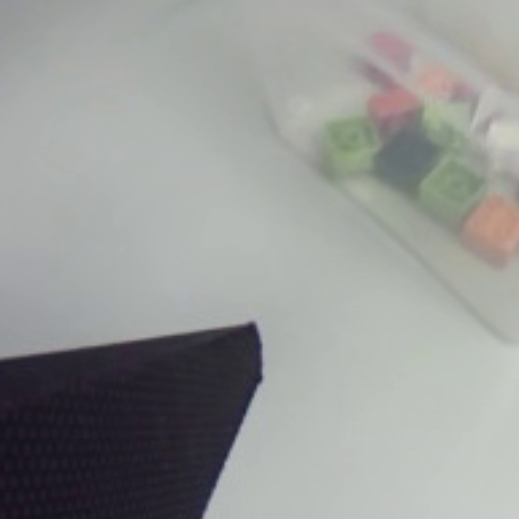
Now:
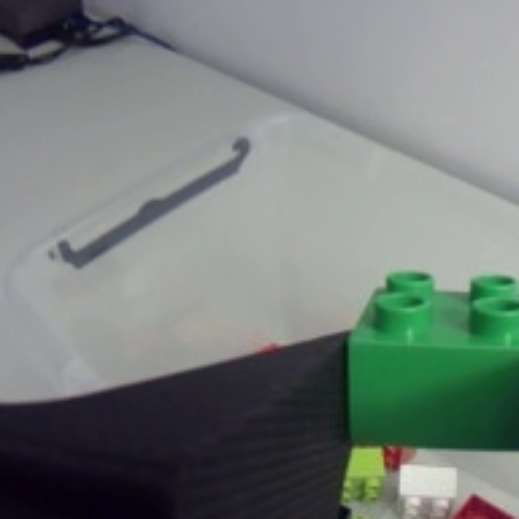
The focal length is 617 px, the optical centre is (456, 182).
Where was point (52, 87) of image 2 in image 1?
out of view
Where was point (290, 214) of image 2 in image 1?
out of view
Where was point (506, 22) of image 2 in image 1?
out of view
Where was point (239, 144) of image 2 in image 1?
out of view
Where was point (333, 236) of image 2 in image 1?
out of view
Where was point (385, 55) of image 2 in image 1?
out of view
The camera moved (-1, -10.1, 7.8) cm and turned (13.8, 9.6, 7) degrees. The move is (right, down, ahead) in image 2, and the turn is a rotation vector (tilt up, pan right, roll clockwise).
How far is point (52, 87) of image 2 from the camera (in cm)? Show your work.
In image 1: out of view, so can't triangulate
Depth: about 65.9 cm
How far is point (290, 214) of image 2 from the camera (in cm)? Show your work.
In image 1: out of view, so can't triangulate
Depth: about 34.6 cm
